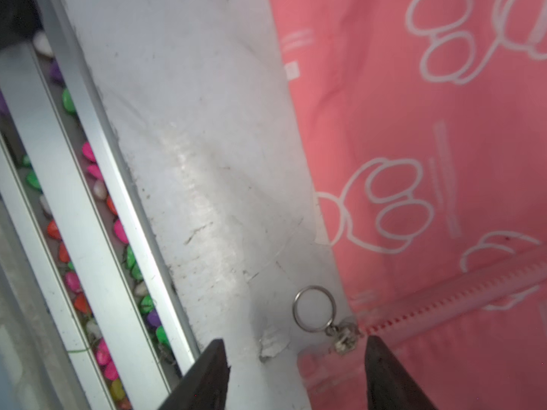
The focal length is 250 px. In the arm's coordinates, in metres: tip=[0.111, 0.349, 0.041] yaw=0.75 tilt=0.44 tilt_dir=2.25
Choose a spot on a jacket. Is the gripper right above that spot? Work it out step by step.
Jacket: at (484, 161)
Going straight down, the gripper lands at: (293, 318)
Error right in the picture ≈ 0.086 m
Error up in the picture ≈ 0.072 m
Picture right, in the arm's axes = (cos(yaw), sin(yaw)) = (cos(0.75), sin(0.75)) = (0.732, 0.682)
Picture up, in the arm's axes = (-sin(yaw), cos(yaw)) = (-0.682, 0.732)
Move = error right * picture right + error up * picture up = 0.086 * (0.732, 0.682) + 0.072 * (-0.682, 0.732) = (0.014, 0.111) m
Goal = tip + move = (0.111, 0.349) + (0.014, 0.111) = (0.125, 0.460) m
Distance to move = sqrt(0.014^2 + 0.111^2) = 0.112 m
Lined up (within 0.02 m)? 0.112 >= 0.02, so no
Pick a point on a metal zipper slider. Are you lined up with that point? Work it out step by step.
Metal zipper slider: at (345, 338)
Going straight down, the gripper lands at: (293, 318)
Error right in the picture ≈ 0.026 m
Error up in the picture ≈ -0.009 m
Picture right, in the arm's axes = (cos(yaw), sin(yaw)) = (cos(0.75), sin(0.75)) = (0.732, 0.682)
Picture up, in the arm's axes = (-sin(yaw), cos(yaw)) = (-0.682, 0.732)
Move = error right * picture right + error up * picture up = 0.026 * (0.732, 0.682) + (-0.009) * (-0.682, 0.732) = (0.025, 0.011) m
Goal = tip + move = (0.111, 0.349) + (0.025, 0.011) = (0.136, 0.360) m
Distance to move = sqrt(0.025^2 + 0.011^2) = 0.027 m
Lined up (within 0.02 m)? 0.027 >= 0.02, so no
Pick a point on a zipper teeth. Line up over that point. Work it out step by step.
Zipper teeth: at (504, 275)
Going straight down, the gripper lands at: (293, 318)
Error right in the picture ≈ 0.101 m
Error up in the picture ≈ 0.021 m
Picture right, in the arm's axes = (cos(yaw), sin(yaw)) = (cos(0.75), sin(0.75)) = (0.732, 0.682)
Picture up, in the arm's axes = (-sin(yaw), cos(yaw)) = (-0.682, 0.732)
Move = error right * picture right + error up * picture up = 0.101 * (0.732, 0.682) + 0.021 * (-0.682, 0.732) = (0.060, 0.084) m
Goal = tip + move = (0.111, 0.349) + (0.060, 0.084) = (0.171, 0.433) m
Distance to move = sqrt(0.060^2 + 0.084^2) = 0.103 m
Lined up before the move (within 0.02 m)? 0.103 >= 0.02, so no
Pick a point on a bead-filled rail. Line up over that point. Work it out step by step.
Bead-filled rail: at (92, 205)
Going straight down, the gripper lands at: (293, 318)
Error right in the picture ≈ -0.094 m
Error up in the picture ≈ 0.050 m
Picture right, in the arm's axes = (cos(yaw), sin(yaw)) = (cos(0.75), sin(0.75)) = (0.732, 0.682)
Picture up, in the arm's axes = (-sin(yaw), cos(yaw)) = (-0.682, 0.732)
Move = error right * picture right + error up * picture up = -0.094 * (0.732, 0.682) + 0.050 * (-0.682, 0.732) = (-0.103, -0.028) m
Goal = tip + move = (0.111, 0.349) + (-0.103, -0.028) = (0.008, 0.321) m
Distance to move = sqrt((-0.103)^2 + (-0.028)^2) = 0.107 m
Lined up before the move (within 0.02 m)? 0.107 >= 0.02, so no
